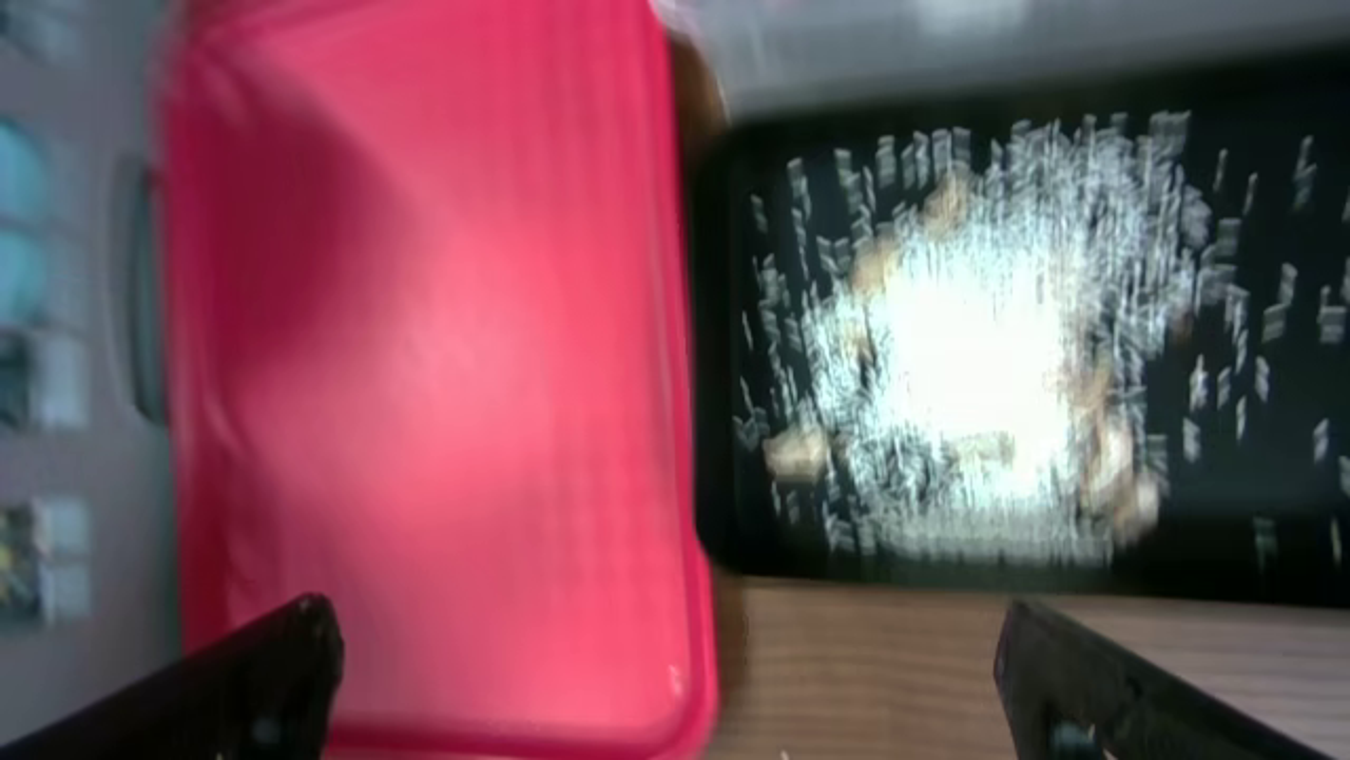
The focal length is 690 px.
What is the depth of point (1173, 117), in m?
0.260
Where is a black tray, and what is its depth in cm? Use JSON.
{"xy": [1239, 545], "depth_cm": 25.3}
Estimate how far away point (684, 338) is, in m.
0.307
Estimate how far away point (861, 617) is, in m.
0.293
